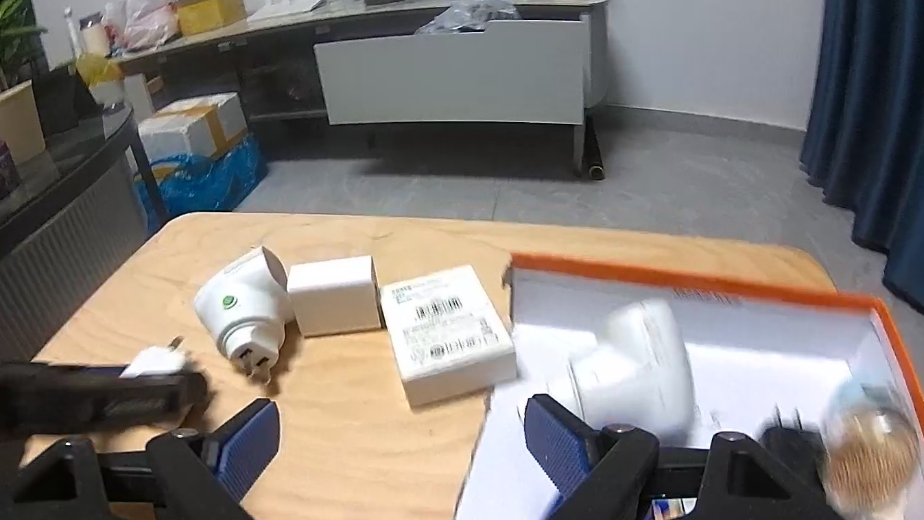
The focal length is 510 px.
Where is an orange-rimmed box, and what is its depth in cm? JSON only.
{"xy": [765, 348], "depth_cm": 23.7}
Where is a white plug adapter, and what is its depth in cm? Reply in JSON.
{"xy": [243, 304], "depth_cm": 27.8}
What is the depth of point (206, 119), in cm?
120.2
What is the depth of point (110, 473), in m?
0.079
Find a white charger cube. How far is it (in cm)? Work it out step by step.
Location: (335, 295)
Edge pixels: (292, 302), (377, 291)
Size in pixels = √((377 - 292)² + (302 - 291)²) = 86 px
Real size ≈ 5.0 cm
Depth = focal length · real size / size in pixels = 510 · 5.0 / 86 = 29.7 cm
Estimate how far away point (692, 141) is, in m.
1.348
